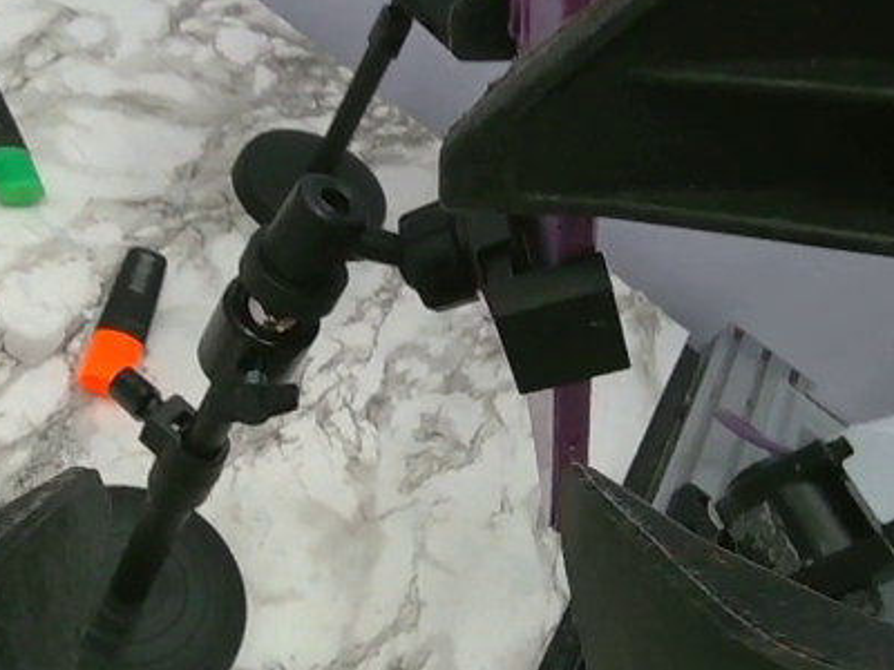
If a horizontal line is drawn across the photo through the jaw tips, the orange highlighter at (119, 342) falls above it.
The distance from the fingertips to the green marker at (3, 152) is 17 in.
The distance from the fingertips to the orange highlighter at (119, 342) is 13 in.
